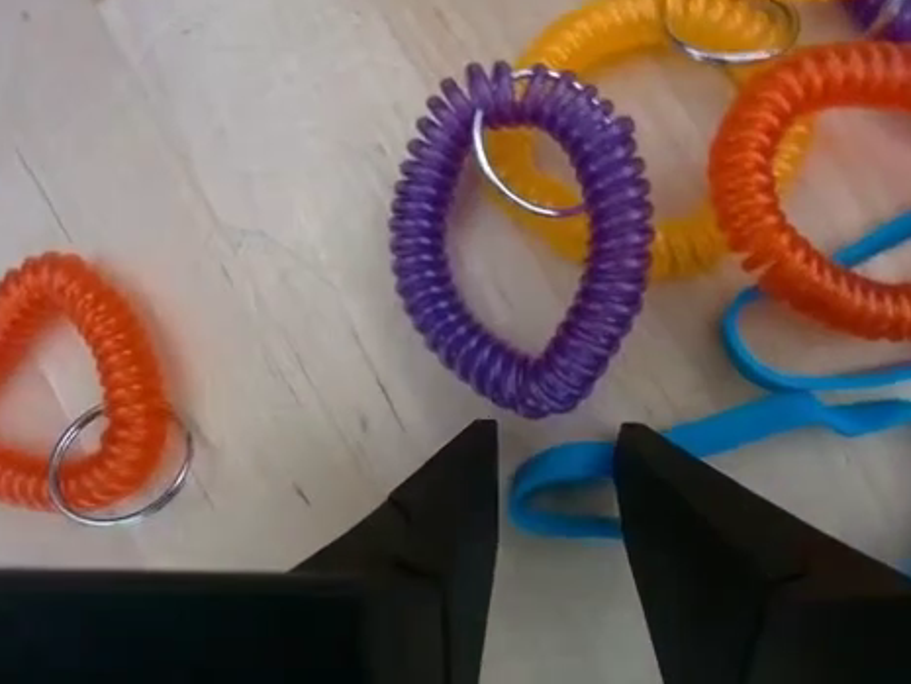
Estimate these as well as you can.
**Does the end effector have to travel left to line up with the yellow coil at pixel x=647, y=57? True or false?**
False.

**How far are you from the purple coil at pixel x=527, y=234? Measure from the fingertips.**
It's 3.7 cm.

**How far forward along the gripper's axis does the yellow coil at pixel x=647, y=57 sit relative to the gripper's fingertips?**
Something like 1.5 cm.

